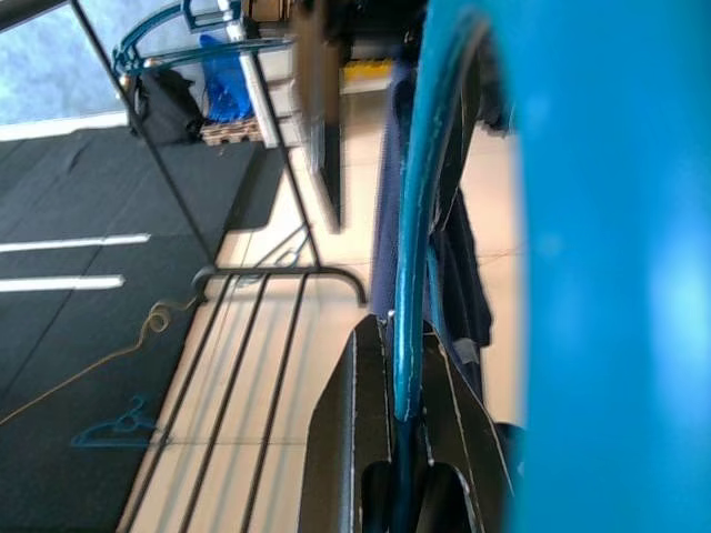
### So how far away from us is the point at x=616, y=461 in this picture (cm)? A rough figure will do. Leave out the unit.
5

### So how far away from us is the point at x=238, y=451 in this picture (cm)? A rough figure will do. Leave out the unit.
86

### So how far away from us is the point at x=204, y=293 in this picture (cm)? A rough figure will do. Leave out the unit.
116

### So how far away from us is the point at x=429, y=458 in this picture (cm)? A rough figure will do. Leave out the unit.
6

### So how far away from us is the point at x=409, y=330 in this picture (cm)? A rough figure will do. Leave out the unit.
7

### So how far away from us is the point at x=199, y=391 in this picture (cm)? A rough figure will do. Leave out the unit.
96

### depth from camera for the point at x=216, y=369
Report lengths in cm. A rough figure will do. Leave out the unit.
100

